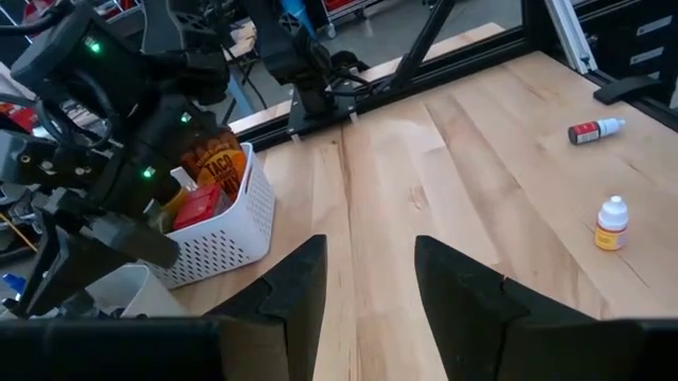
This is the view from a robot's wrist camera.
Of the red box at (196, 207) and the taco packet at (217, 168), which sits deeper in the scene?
The farther one is the taco packet.
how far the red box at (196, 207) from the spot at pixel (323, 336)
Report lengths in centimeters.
About 19.7 cm.
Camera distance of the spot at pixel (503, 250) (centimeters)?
The camera is 30.2 cm from the spot at pixel (503, 250).
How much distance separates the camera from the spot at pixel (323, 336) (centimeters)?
30.3 cm.
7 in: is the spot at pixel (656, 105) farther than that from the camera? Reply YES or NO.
YES
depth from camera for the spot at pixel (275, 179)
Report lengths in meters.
Its depth is about 0.530 m.
